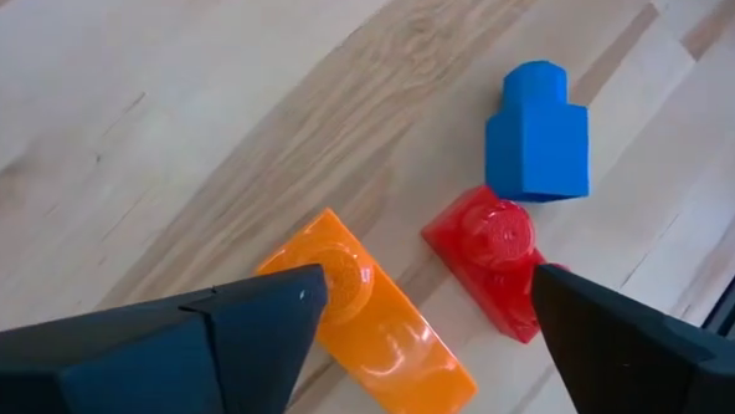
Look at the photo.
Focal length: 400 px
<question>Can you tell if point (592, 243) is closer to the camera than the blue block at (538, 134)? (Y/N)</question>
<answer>N</answer>
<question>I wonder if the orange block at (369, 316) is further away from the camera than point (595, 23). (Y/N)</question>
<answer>N</answer>
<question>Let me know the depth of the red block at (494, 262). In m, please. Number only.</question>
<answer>0.148</answer>
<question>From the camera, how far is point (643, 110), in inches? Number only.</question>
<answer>7.5</answer>
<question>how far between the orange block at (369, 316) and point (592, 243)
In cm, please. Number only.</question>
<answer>12.0</answer>
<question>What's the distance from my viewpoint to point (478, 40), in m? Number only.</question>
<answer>0.178</answer>
